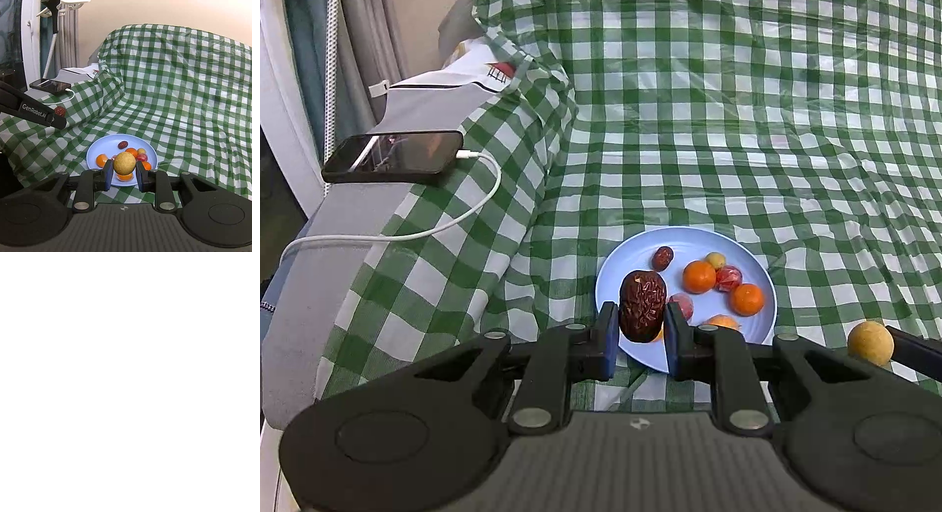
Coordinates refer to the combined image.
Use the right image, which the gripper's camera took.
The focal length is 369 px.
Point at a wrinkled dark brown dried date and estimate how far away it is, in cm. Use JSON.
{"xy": [643, 305], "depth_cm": 14.1}
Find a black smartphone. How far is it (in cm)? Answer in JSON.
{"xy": [392, 156], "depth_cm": 30.5}
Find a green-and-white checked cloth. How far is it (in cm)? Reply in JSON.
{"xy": [753, 113], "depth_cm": 64.6}
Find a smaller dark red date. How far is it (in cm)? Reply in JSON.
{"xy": [662, 258], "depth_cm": 42.4}
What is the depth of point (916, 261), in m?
0.44
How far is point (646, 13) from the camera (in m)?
0.58
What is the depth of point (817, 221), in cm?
50.1
